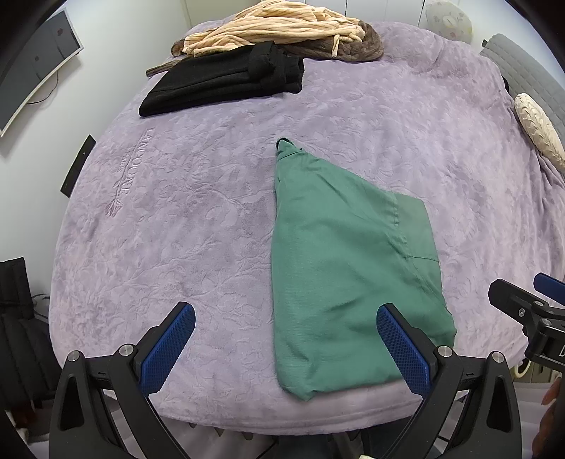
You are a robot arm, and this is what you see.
Please compute the straight-line distance between the surface at column 462, row 174 and the surface at column 160, row 286. -> 26.3in.
is the camera less than 28in away from the surface at column 141, row 281
Answer yes or no. -> Yes.
Depth comparison between the surface at column 286, row 302 and the surface at column 250, row 304: which is farther? -> The surface at column 250, row 304.
Range to the surface at column 160, row 286? -> 11.7in.
Depth reading at the surface at column 425, row 143? -> 16.0in.
From where this photo was taken, how far away is the surface at column 462, row 174? -> 14.8in.
